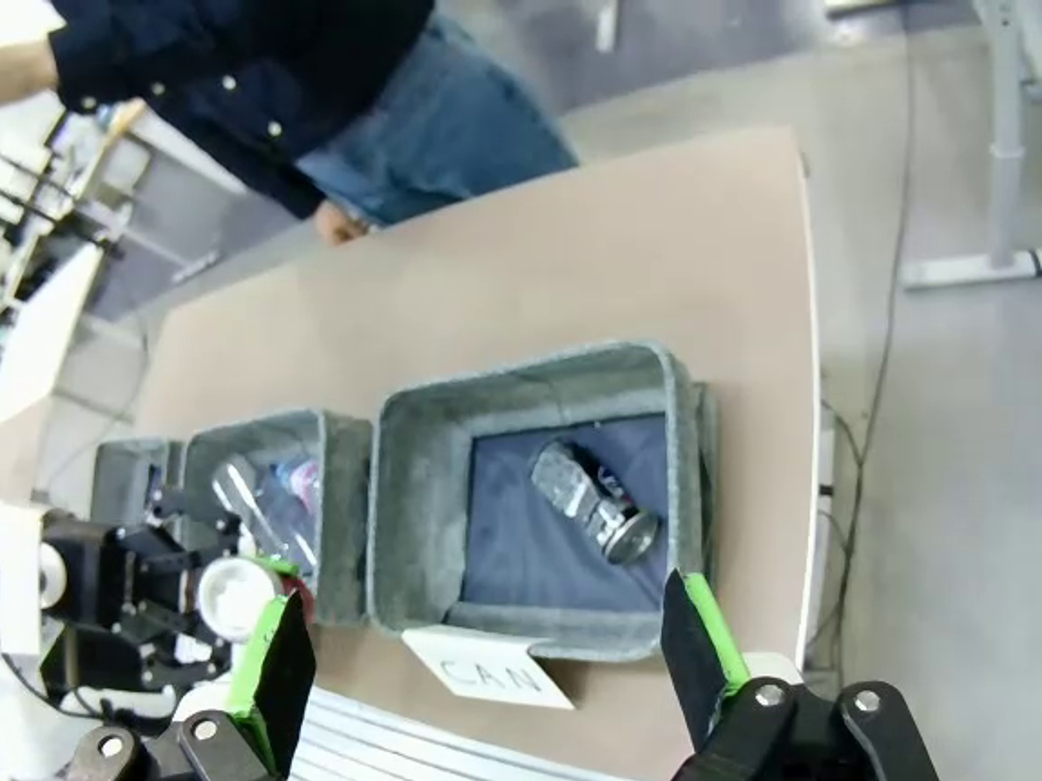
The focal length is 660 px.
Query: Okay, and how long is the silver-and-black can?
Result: 4.7 inches
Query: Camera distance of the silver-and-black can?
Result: 20.8 inches
